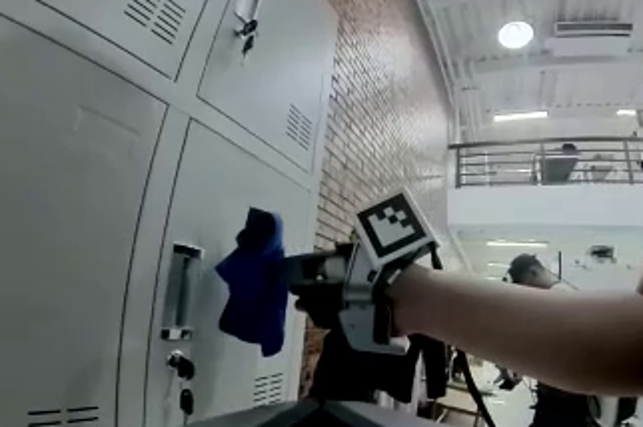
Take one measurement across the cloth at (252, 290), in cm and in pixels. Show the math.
Actual size ~ 15.3 cm
Opposite edges: (252, 208), (252, 344)
Apparent size = 344 - 208 = 136 px
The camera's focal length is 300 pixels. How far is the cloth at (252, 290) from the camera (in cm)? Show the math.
Depth = focal length * actual size / apparent size = 300 * 15.3 / 136 = 33.8 cm
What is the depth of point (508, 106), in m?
4.362
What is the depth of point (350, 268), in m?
0.290
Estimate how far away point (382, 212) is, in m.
0.289
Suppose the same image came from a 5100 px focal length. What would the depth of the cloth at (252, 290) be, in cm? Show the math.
Depth = focal length * actual size / apparent size = 5100 * 15.3 / 136 = 573.8 cm
